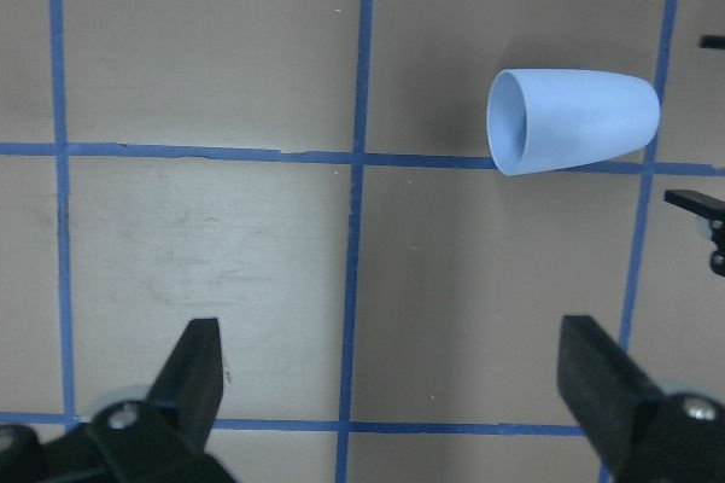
Q: Looking at this wrist-camera photo, should the end effector go up or down to be pointed right at the cup? Answer in a sentence.
A: Pointing the TCP at the cup means moving it in the image up.
Q: Would a 500 millimetres advance of the TCP along its approach vector fall short of the cup?
A: No
Q: quick check: the cup left or right of the tool tip
Answer in a sentence.
A: The side of the gripper that the cup is on is the right.
